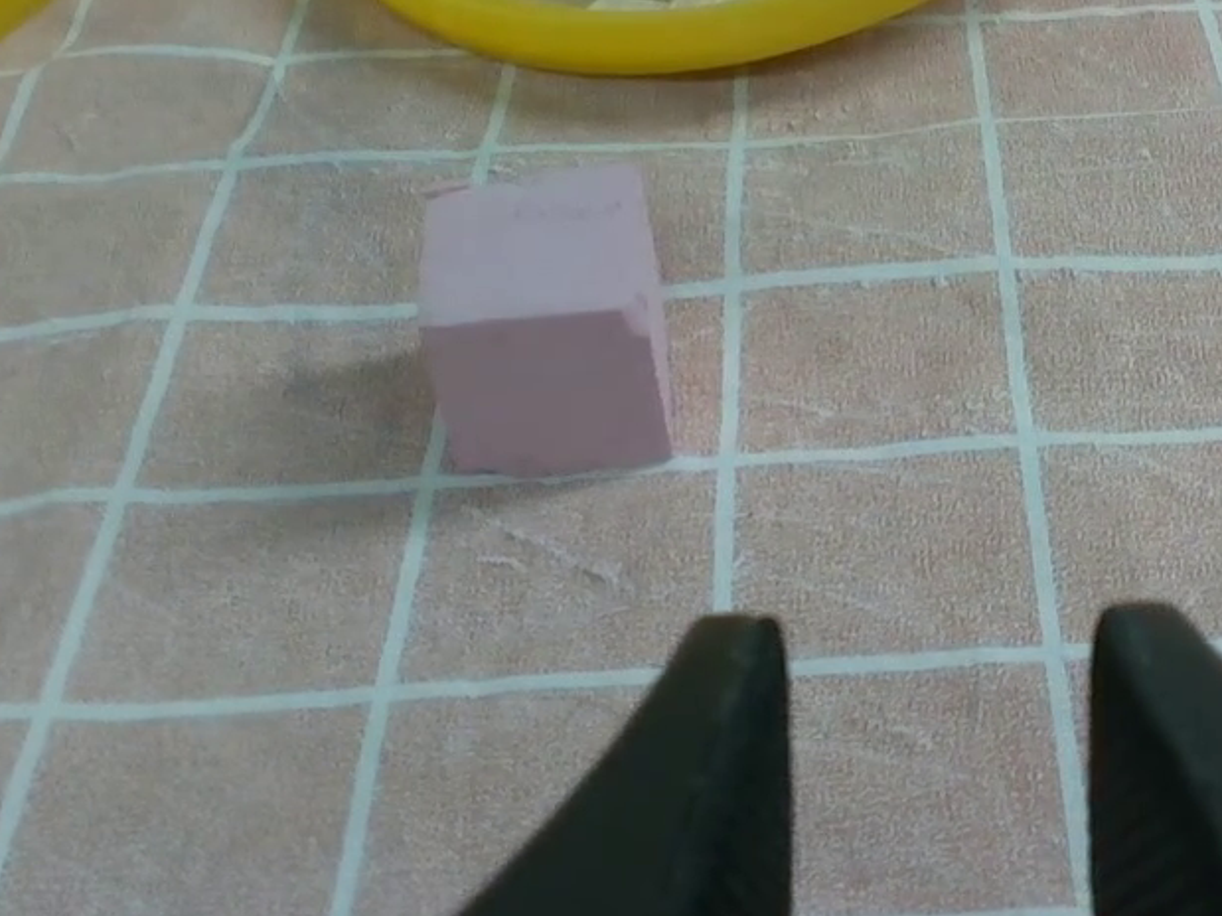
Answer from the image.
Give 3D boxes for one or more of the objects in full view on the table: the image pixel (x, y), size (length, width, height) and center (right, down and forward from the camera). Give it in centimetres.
pink cube: [543, 326]; [3.5, 3.2, 3.5]; [-0.7, -1.9, 28.3] cm

